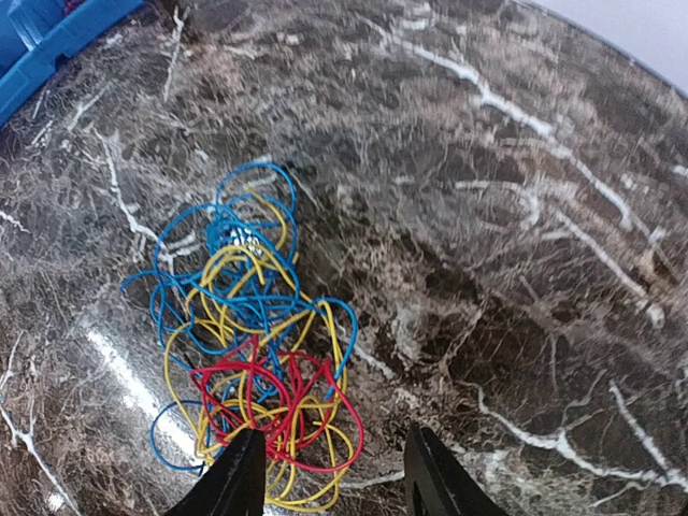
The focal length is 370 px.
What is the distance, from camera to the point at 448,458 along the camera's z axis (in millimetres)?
73

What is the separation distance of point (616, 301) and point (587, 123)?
13.1 centimetres

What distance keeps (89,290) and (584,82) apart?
0.422 metres

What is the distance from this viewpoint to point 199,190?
24.7 cm

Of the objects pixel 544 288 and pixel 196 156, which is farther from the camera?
pixel 196 156

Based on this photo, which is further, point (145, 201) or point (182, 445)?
point (145, 201)

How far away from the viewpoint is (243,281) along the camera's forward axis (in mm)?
204

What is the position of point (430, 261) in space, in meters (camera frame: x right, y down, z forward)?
(0.055, 0.002, 0.206)

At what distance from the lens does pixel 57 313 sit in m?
0.241

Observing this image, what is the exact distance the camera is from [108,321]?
23.0 cm

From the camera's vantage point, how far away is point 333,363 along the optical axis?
199 millimetres

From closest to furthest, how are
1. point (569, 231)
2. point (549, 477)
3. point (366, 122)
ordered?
point (549, 477) < point (569, 231) < point (366, 122)

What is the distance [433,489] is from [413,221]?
0.543ft

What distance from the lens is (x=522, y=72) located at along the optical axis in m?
0.234

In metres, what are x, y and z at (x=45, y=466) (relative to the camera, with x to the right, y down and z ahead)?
(-0.237, 0.170, 0.204)

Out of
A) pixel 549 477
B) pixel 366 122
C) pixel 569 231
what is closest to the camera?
pixel 549 477

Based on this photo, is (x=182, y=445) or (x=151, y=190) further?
(x=151, y=190)

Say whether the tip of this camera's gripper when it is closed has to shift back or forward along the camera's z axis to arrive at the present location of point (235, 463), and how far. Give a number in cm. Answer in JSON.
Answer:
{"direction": "back", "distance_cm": 2.0}

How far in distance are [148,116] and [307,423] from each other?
27.9 cm

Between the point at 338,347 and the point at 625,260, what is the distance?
0.189m

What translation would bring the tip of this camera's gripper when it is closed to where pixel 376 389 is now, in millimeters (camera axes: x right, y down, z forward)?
(23, 19, 97)

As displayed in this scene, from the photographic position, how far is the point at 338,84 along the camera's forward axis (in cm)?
25.5

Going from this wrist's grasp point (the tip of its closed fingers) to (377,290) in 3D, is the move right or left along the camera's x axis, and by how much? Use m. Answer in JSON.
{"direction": "right", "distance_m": 0.024}

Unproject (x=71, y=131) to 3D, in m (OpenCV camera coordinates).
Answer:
(-0.277, -0.134, 0.305)

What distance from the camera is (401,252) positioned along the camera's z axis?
0.690 ft

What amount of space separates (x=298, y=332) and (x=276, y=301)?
0.021 metres

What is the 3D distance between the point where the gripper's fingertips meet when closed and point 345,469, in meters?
0.103
